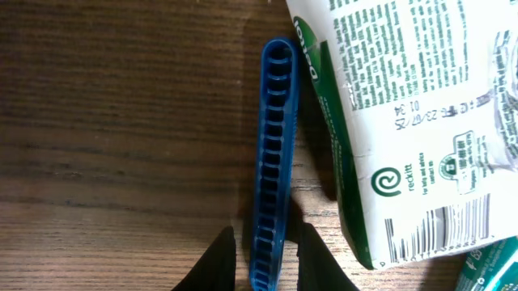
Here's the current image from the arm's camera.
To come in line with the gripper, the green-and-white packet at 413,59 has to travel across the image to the left.
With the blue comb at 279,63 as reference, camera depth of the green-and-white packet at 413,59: closer.
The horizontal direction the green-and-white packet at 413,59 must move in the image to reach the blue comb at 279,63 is left.
